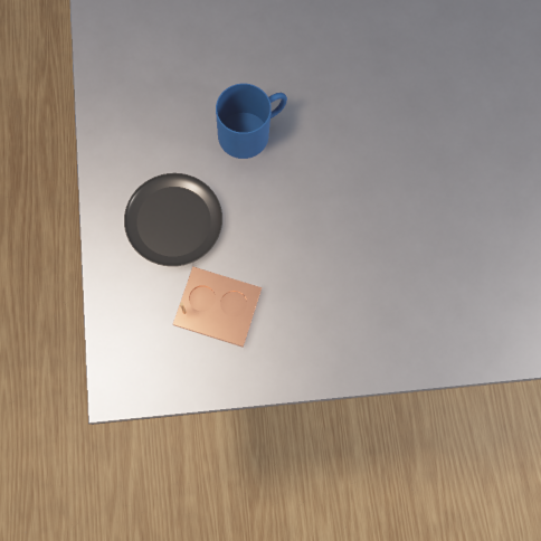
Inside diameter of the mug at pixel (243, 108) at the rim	81 mm
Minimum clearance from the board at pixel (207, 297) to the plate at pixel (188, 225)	6 mm
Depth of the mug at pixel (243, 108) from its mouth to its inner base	89 mm
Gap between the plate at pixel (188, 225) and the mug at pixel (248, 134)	67 mm
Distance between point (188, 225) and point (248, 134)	172 mm
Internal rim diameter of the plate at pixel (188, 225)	153 mm
